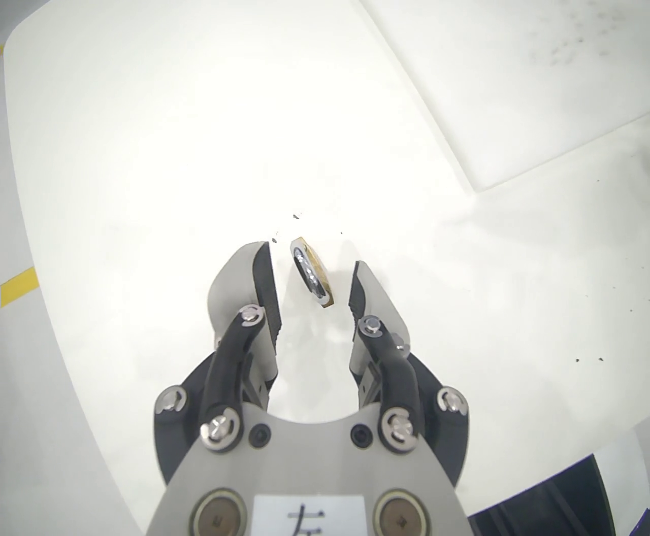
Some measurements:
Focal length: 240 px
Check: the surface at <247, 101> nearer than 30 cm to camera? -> Yes
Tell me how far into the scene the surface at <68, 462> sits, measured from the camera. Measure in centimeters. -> 19.3
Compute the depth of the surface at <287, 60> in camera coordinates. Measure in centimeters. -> 17.9
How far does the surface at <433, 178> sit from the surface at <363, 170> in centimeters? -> 5.0
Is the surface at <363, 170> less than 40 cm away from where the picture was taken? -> Yes
